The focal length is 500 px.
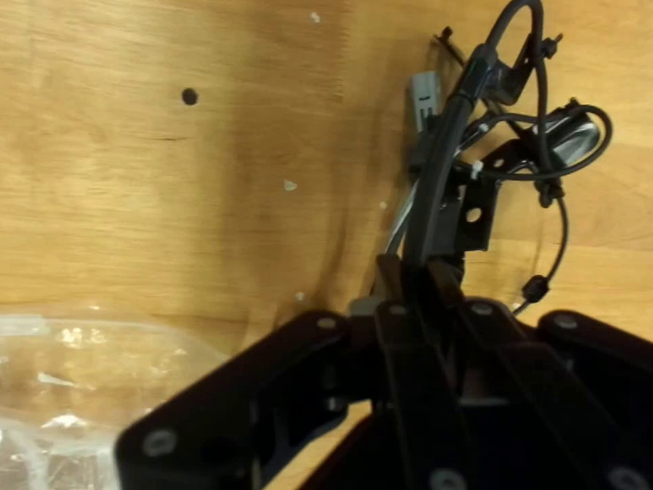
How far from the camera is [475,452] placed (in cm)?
7.3

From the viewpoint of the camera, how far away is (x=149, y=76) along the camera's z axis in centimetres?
28.8

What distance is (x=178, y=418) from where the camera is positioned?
8.8 centimetres

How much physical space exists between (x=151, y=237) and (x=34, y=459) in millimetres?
161

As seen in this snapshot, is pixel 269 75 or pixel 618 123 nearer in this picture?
pixel 269 75

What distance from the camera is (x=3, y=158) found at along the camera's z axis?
10.98 inches

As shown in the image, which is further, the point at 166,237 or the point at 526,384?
the point at 166,237

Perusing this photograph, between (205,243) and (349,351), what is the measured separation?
8.32 inches

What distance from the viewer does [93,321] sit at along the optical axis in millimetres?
307

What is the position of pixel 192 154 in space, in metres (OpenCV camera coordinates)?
(-0.081, -0.054, 0.301)

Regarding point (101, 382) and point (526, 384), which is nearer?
point (526, 384)

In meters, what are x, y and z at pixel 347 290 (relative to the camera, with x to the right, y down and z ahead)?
(0.015, 0.031, 0.340)

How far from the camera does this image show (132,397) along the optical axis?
1.053 ft

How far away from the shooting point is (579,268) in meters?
0.378

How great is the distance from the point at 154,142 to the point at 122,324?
114 mm

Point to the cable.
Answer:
(437,176)

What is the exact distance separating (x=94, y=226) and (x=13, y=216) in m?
0.043

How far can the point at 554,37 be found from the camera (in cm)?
33.2
